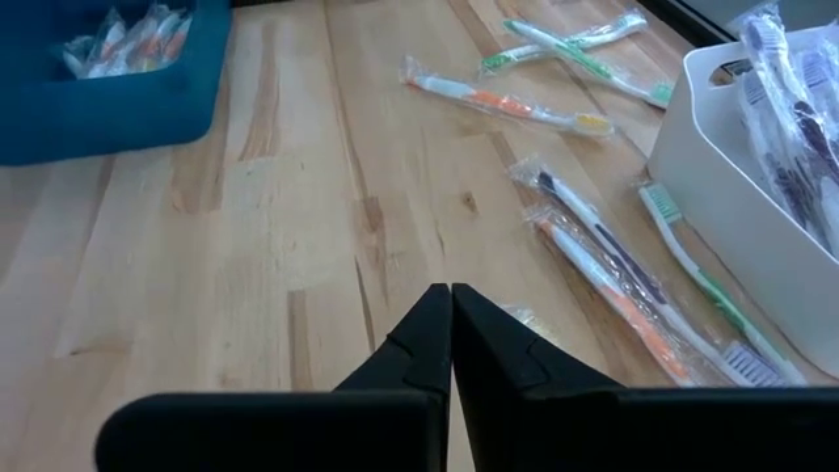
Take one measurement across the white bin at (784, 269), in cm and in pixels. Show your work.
Physical size ≈ 16.6 cm
Opposite edges: (681, 76), (805, 356)
Apparent size = √((805 − 681)² + (356 − 76)²) = 306 px
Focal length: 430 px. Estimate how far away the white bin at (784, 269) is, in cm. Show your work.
Distance = focal length × physical size ÷ apparent size = 430 × 16.6 ÷ 306 = 23.3 cm
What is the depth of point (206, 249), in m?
0.28
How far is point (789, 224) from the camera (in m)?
0.21
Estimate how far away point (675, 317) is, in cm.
23.0
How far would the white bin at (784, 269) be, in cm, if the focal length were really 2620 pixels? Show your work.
Distance = focal length × physical size ÷ apparent size = 2620 × 16.6 ÷ 306 = 142.1 cm
